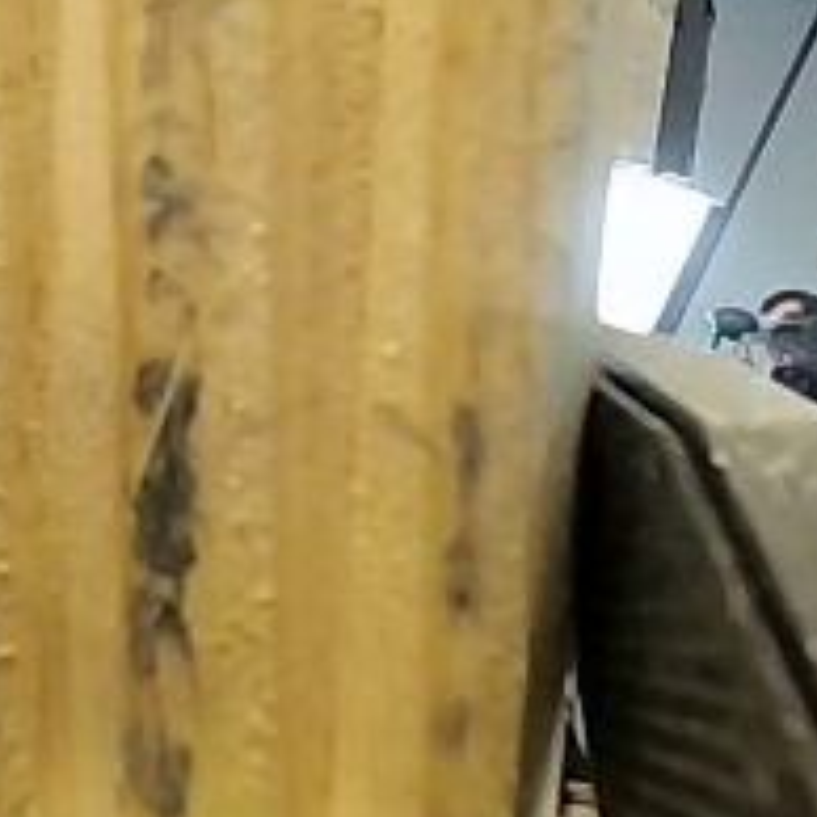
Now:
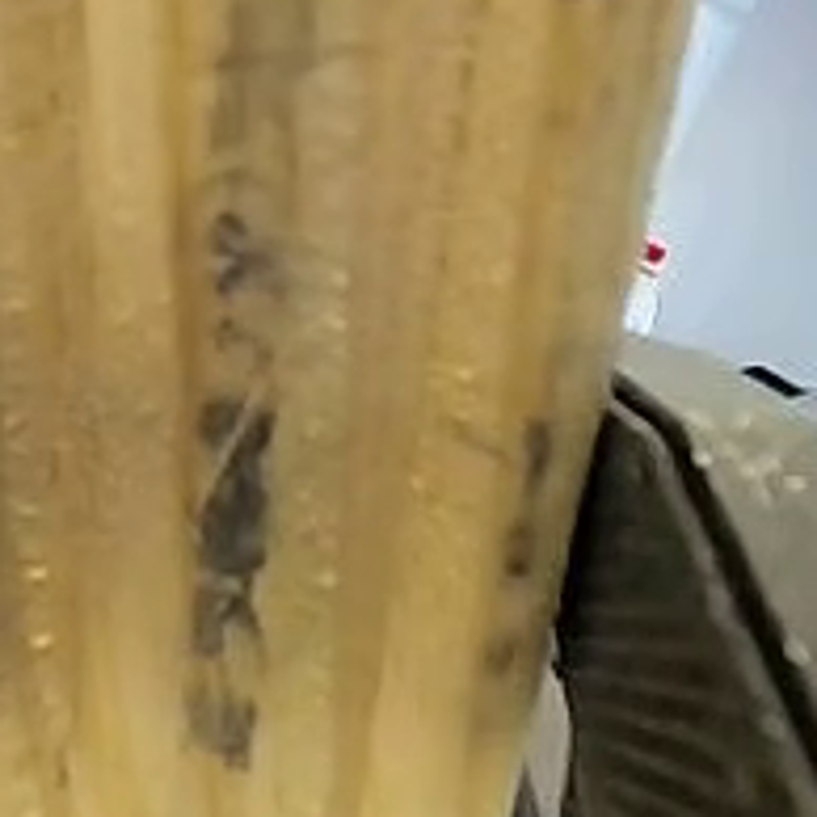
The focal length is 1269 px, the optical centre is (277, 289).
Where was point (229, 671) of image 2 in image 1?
moved
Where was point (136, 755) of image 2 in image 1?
moved
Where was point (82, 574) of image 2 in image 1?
moved
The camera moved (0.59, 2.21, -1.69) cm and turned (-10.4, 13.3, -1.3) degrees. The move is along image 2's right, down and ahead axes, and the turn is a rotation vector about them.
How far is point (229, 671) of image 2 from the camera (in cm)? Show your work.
In image 1: it moved, so can't triangulate
Estimated depth ≈ 8.1 cm
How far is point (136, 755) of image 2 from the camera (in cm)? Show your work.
In image 1: it moved, so can't triangulate
Estimated depth ≈ 8.4 cm
